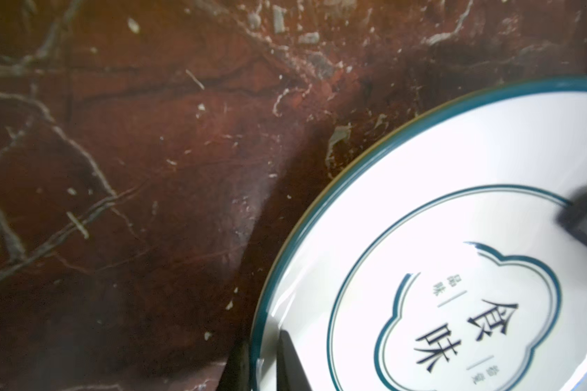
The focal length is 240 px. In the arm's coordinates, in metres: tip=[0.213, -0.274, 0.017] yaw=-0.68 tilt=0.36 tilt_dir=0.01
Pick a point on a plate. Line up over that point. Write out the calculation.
Plate: at (431, 289)
Going straight down, the gripper lands at: (260, 344)
Gap right in the picture ≈ 0.078 m
Gap up in the picture ≈ 0.013 m
Picture right, in the arm's axes = (cos(yaw), sin(yaw)) = (cos(-0.68), sin(-0.68)) = (0.778, -0.629)
Picture up, in the arm's axes = (-sin(yaw), cos(yaw)) = (0.629, 0.778)
Move = gap right × picture right + gap up × picture up = 0.078 × (0.778, -0.629) + 0.013 × (0.629, 0.778) = (0.069, -0.039) m
New position = tip + move = (0.213, -0.274) + (0.069, -0.039) = (0.282, -0.313) m
Length of the move = √(0.069² + (-0.039)²) = 0.079 m
Already lined up (within 0.02 m)? 0.079 ≥ 0.02, so no
